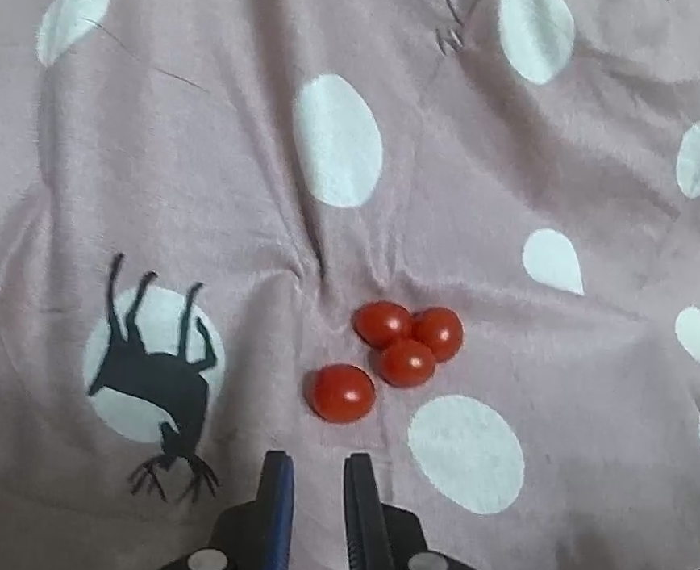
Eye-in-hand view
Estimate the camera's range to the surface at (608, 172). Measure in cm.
33.1 cm.
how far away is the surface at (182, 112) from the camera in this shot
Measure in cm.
22.8 cm.
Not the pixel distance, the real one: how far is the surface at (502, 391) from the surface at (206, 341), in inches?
6.7 in.
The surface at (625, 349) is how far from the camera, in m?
0.307 m.
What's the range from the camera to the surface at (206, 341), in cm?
22.5 cm.
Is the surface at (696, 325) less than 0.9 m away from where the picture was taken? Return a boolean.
True
